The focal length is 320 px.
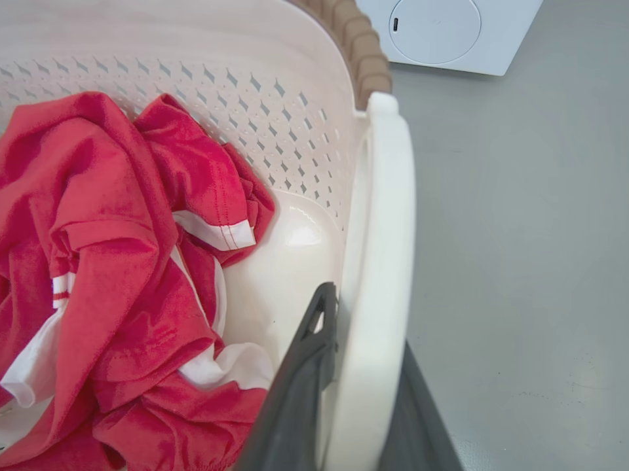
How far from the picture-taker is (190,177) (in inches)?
7.49

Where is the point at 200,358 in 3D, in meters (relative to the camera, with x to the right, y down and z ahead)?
(-0.060, 0.066, 0.171)

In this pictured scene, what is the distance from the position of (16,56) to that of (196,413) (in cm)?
20.2

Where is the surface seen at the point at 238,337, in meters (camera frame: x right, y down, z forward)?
(-0.048, 0.066, 0.207)

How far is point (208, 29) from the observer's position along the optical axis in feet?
0.470

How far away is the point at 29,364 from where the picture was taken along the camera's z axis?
16.7 centimetres

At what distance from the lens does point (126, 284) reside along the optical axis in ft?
0.548

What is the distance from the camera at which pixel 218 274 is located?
0.204 meters

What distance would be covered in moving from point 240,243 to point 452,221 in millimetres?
144

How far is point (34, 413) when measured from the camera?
0.583 feet

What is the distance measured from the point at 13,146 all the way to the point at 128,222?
0.243 feet

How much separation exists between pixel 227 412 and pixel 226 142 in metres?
0.153

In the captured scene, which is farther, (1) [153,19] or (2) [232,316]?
(2) [232,316]

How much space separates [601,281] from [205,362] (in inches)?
9.56

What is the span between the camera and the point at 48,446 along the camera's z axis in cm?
15.8

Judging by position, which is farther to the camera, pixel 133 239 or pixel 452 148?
pixel 452 148

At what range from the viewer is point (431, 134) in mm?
246

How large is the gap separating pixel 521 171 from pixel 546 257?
64mm

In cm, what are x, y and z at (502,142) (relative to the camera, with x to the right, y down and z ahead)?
(13.8, -6.9, 22.9)

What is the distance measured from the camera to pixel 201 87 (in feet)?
0.565

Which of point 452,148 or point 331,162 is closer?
point 331,162
